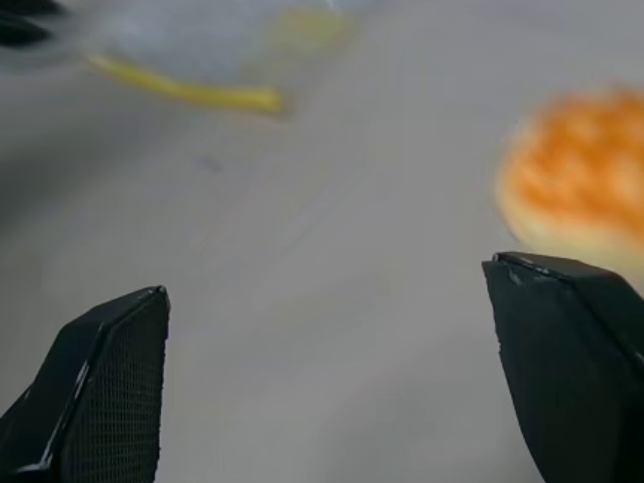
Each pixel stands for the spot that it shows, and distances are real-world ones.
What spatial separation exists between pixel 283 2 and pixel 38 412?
0.402 m

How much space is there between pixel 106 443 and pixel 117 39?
0.419 meters

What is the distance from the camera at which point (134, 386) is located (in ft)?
0.262

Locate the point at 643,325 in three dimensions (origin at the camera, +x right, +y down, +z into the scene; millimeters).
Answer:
(36, 9, 70)

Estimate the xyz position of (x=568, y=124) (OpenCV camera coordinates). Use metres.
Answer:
(0.099, -0.048, 0.249)

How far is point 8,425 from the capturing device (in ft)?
0.201

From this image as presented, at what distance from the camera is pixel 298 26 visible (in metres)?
0.395

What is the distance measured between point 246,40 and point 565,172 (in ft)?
0.790

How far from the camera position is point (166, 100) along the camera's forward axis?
14.46 inches

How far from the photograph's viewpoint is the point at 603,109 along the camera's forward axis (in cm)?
25.0

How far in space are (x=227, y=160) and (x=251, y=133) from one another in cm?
2.3

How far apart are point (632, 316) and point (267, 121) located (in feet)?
0.934

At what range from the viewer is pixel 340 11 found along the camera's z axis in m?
0.399

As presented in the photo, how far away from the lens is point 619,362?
2.63 inches

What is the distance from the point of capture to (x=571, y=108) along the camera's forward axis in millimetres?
256

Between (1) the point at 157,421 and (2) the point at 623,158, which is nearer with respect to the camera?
(1) the point at 157,421

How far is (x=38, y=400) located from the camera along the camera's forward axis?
0.206ft

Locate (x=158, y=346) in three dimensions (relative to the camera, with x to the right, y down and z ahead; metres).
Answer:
(-0.026, 0.017, 0.093)
